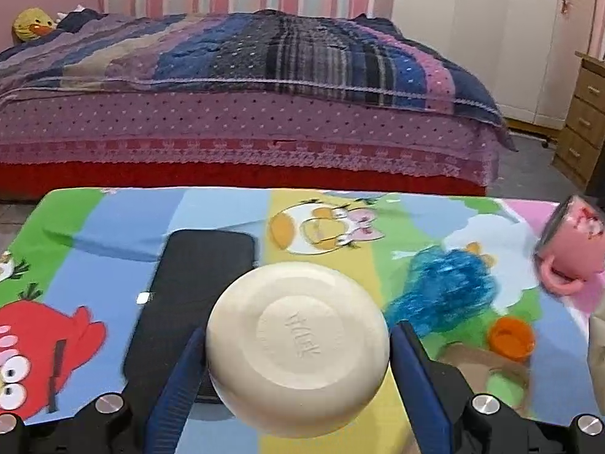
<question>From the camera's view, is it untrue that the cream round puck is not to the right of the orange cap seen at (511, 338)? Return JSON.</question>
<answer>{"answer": "no"}</answer>
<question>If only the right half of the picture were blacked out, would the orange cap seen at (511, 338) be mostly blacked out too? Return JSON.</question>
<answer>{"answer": "yes"}</answer>
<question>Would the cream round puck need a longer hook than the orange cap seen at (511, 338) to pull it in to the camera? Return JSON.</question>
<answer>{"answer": "no"}</answer>
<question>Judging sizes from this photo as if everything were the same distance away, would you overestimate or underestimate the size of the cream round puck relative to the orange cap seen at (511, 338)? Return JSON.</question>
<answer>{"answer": "overestimate"}</answer>
